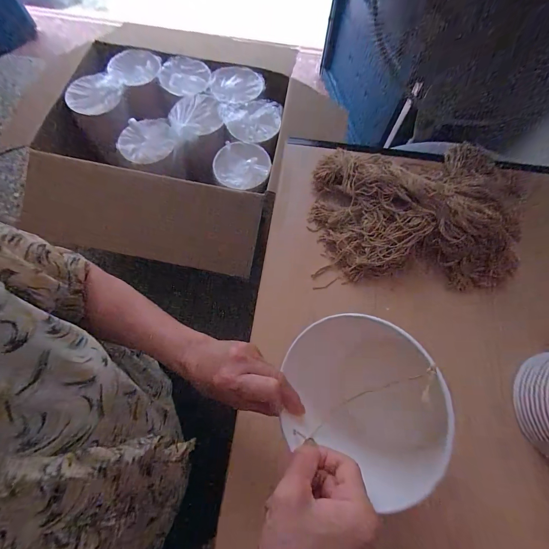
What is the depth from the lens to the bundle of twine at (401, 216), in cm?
49.4
